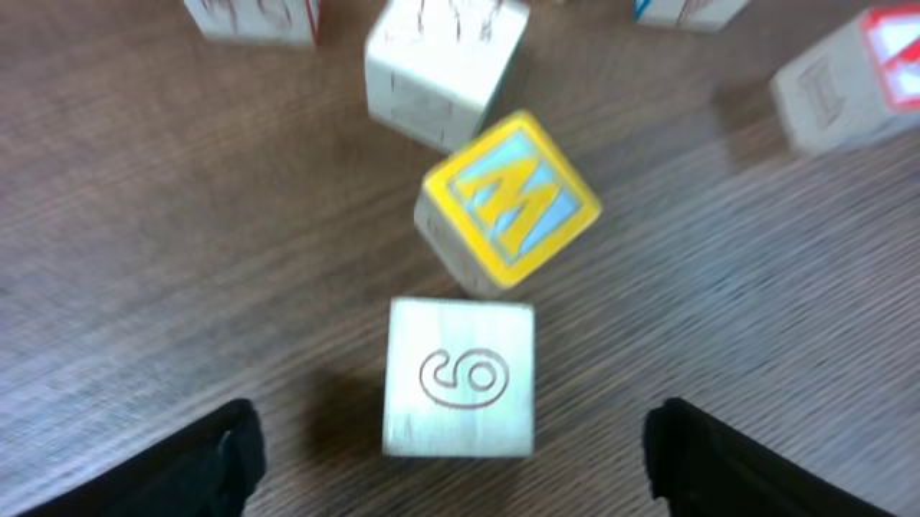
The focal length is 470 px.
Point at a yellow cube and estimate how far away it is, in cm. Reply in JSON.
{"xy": [506, 206], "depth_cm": 10.2}
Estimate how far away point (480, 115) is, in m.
0.109
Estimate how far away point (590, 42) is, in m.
0.149
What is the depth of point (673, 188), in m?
0.143
